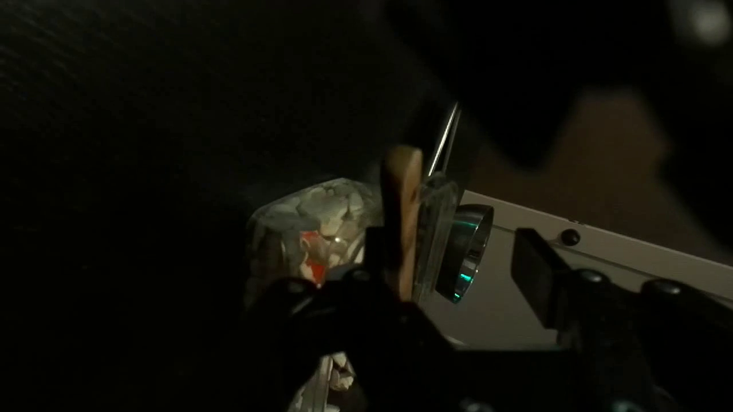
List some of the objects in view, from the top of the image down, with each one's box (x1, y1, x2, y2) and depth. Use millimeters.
clear plastic container: [245, 173, 458, 412]; 205 mm
white metal panel: [425, 191, 733, 349]; 1909 mm
metal bowl: [436, 204, 494, 303]; 449 mm

